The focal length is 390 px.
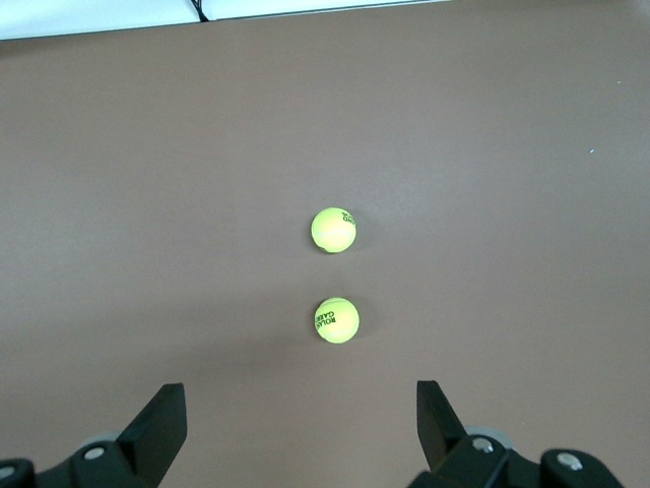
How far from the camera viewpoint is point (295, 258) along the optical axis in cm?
63.1

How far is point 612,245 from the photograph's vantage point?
0.64 meters

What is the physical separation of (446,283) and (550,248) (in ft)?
0.60

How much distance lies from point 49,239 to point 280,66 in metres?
0.46

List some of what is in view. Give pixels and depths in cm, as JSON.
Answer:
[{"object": "lettered ball", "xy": [337, 318], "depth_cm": 57.3}]

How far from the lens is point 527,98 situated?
2.082ft

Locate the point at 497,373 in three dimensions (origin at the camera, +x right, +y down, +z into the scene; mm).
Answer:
(277, 209, 639)

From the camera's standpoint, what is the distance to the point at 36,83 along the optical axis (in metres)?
0.62

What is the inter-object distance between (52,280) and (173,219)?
8.47 inches

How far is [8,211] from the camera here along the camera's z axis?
616 millimetres

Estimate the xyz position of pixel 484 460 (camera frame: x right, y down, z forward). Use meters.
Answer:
(0.040, 0.054, 0.098)

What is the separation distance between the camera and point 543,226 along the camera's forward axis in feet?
2.09

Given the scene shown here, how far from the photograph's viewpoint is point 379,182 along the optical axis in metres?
0.63

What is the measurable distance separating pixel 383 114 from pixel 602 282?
1.488 ft

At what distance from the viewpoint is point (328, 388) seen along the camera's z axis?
633mm
